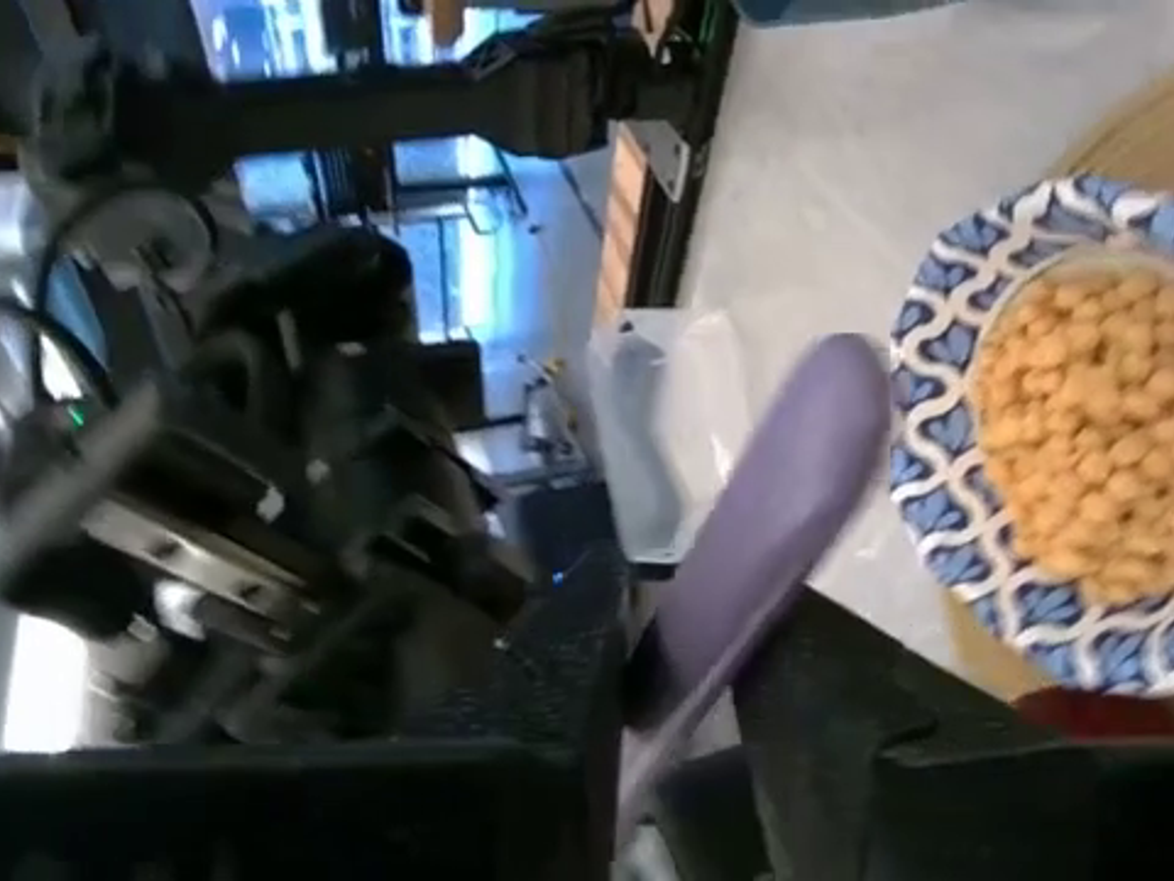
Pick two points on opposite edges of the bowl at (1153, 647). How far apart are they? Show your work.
True span ≈ 17.3 cm
Edge pixels: (1116, 182), (1116, 691)
Span in pixels = 691 − 182 = 509 px
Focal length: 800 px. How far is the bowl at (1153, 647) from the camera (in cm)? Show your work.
Depth = focal length × true span / span in pixels = 800 × 17.3 / 509 = 27.2 cm
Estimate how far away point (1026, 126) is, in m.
0.332
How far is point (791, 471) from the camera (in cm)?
7.4
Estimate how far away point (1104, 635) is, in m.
0.293
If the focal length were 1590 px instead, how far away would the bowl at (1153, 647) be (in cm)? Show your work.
Depth = focal length × true span / span in pixels = 1590 × 17.3 / 509 = 54.0 cm
